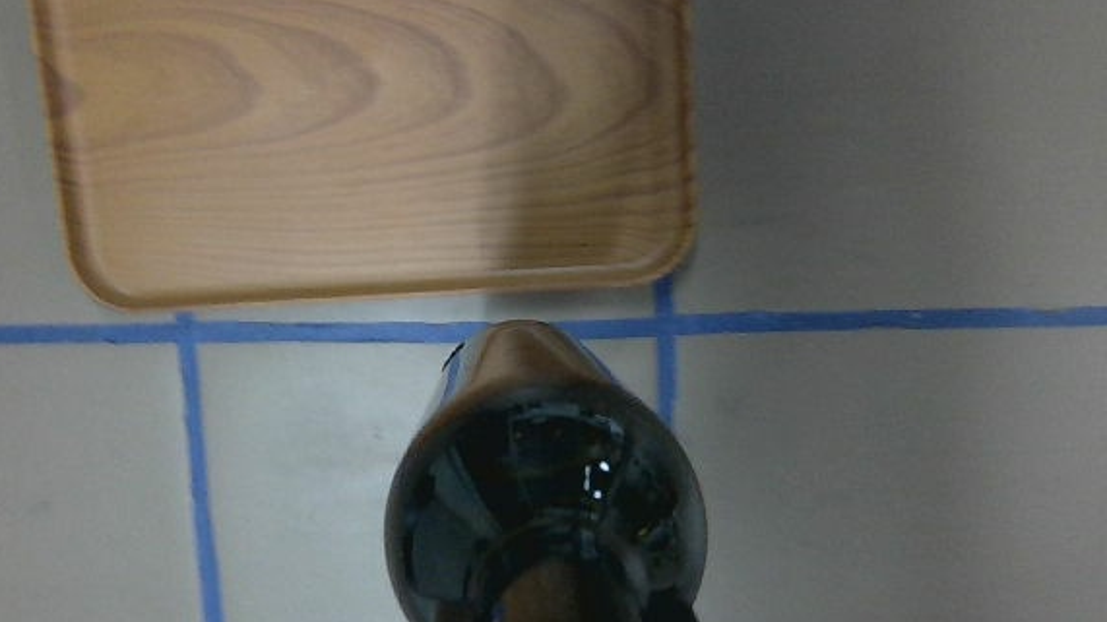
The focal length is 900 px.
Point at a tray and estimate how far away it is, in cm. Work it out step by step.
Position in the image: (334, 82)
Edges: (45, 89), (688, 66)
Size in the image = √((688 - 45)² + (89 - 66)²) = 643 px
Actual size ≈ 31.3 cm
Distance = focal length × actual size / size in the image = 900 × 31.3 / 643 = 43.8 cm
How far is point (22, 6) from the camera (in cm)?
43.7
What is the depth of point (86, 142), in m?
0.45
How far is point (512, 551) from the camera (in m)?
0.17
